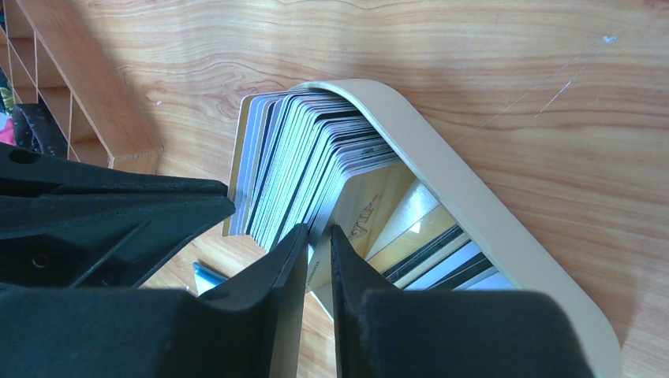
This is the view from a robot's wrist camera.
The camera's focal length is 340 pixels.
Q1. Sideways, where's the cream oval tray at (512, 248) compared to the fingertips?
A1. Right 7.3 cm

